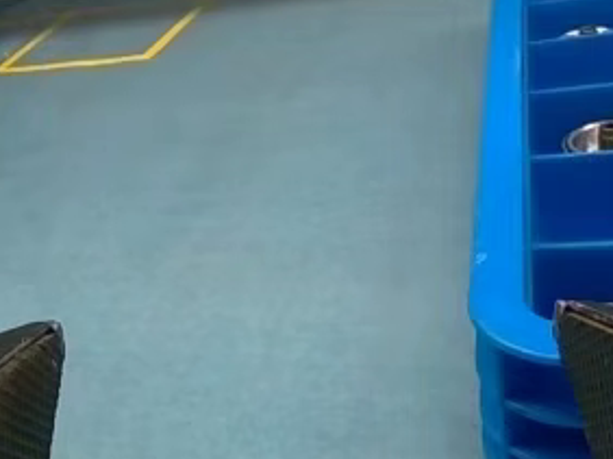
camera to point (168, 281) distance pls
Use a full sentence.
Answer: The estimated depth of point (168, 281) from the camera is 34.4cm.
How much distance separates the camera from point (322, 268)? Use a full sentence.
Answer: The camera sees point (322, 268) at a depth of 33.2cm.
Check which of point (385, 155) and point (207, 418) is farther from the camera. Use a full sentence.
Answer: Of point (385, 155) and point (207, 418), the one farther from the camera is point (385, 155).
